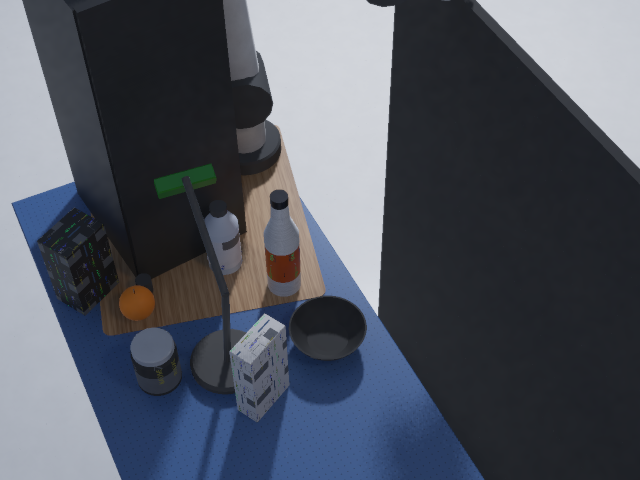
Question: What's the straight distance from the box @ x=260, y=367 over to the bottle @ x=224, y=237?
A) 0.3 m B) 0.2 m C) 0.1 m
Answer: A)

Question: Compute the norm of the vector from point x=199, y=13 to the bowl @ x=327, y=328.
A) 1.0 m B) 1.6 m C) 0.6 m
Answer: C)

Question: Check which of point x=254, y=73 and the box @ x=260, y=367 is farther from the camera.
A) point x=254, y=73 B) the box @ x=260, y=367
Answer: A)

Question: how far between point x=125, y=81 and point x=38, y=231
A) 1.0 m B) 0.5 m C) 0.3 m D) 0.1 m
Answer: B)

